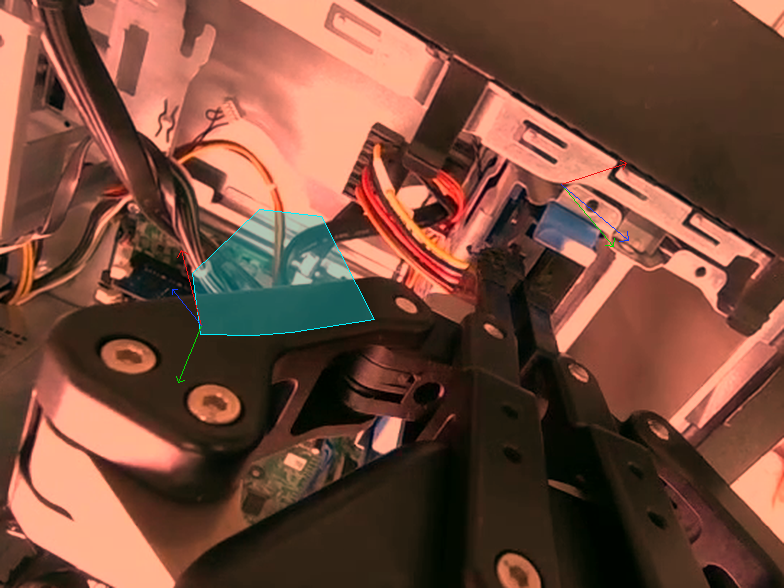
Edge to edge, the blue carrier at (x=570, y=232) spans 11mm.
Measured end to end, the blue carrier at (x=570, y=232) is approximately 17mm.
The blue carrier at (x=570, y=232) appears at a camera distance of 149mm.
